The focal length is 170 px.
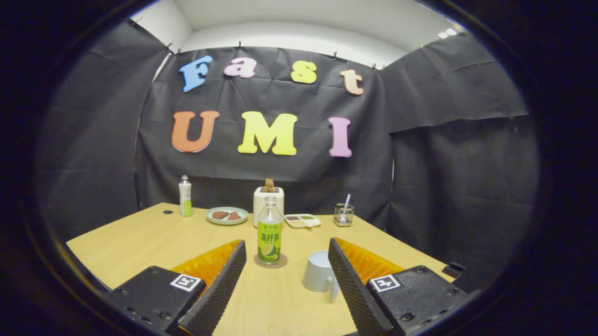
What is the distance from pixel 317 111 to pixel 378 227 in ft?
3.34

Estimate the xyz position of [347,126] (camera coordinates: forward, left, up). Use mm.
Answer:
(1070, -330, 319)

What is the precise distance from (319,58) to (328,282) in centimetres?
156.1

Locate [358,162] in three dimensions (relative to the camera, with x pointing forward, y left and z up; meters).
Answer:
(1.071, -0.398, 0.046)

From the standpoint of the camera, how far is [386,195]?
1071mm

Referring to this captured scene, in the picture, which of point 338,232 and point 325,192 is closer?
point 338,232

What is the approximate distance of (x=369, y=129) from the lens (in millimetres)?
1110

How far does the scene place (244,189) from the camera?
0.91m

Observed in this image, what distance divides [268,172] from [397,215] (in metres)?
0.92

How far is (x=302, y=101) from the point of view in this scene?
1033mm

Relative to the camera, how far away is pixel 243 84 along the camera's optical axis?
0.96 m

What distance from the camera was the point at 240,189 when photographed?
904 mm

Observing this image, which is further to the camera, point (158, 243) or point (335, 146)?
point (335, 146)

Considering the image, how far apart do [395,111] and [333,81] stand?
53.2 centimetres

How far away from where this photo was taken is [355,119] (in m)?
1.08

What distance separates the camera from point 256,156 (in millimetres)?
941

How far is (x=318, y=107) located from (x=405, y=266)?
3.529 ft

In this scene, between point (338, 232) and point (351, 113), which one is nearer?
point (338, 232)

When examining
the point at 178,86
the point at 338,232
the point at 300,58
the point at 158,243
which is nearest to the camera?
the point at 158,243

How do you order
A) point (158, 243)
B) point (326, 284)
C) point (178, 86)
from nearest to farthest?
point (326, 284)
point (158, 243)
point (178, 86)

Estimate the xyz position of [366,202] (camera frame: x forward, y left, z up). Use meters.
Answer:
(1.056, -0.457, -0.259)

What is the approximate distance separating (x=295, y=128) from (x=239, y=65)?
0.71 metres

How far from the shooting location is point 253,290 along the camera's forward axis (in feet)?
0.79
